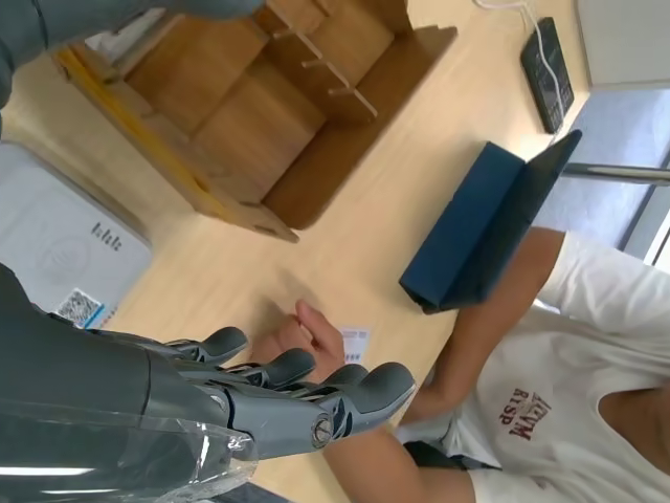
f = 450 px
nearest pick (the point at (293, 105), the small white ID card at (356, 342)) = the point at (293, 105)
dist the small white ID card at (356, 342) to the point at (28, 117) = 41.1 cm
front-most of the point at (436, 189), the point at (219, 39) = the point at (219, 39)
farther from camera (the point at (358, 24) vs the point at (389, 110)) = the point at (358, 24)
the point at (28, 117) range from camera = 28.1 cm
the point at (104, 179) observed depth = 32.1 cm
